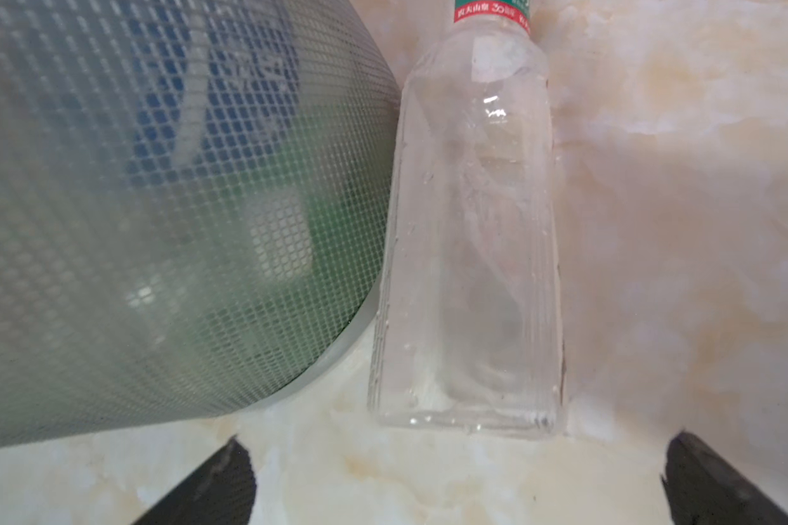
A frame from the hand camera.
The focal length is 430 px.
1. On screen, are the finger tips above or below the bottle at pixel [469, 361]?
below
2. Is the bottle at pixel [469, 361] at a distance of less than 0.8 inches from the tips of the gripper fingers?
no
